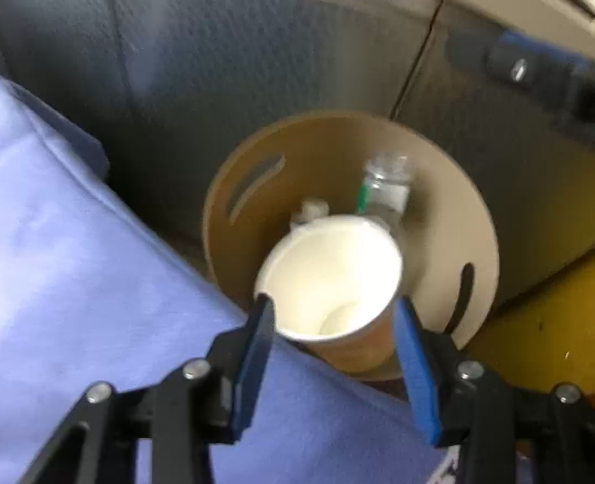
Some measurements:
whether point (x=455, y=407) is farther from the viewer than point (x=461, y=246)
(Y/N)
N.

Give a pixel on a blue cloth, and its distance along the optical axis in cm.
(x=53, y=264), 14cm

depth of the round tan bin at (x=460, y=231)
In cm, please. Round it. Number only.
25

